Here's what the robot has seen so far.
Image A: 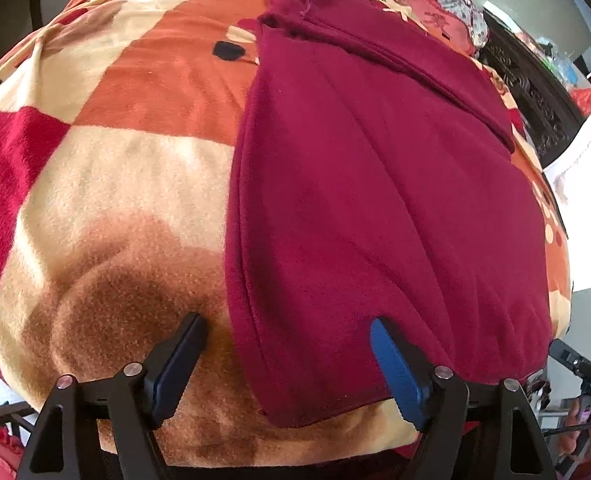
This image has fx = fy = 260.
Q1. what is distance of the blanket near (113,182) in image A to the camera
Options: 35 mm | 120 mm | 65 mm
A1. 120 mm

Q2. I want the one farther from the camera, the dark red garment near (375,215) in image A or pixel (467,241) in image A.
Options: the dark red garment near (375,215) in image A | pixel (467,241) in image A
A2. pixel (467,241) in image A

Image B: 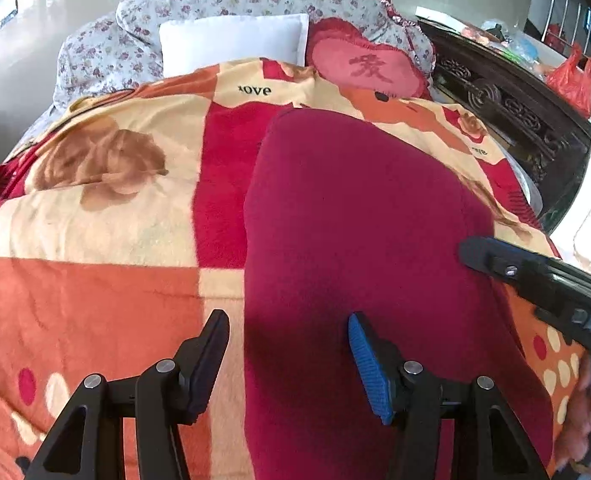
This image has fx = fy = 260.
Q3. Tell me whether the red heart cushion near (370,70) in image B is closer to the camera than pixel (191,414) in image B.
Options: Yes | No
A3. No

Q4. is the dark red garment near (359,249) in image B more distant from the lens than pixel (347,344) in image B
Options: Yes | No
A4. Yes

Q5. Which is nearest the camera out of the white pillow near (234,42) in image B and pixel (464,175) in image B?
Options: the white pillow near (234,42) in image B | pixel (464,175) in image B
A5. pixel (464,175) in image B

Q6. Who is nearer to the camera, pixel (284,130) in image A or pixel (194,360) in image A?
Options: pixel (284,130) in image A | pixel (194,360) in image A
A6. pixel (194,360) in image A

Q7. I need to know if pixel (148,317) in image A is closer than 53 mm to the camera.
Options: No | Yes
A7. No

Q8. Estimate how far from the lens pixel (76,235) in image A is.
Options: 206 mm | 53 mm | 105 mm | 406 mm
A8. 105 mm

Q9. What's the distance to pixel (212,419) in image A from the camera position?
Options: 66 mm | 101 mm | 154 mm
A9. 101 mm

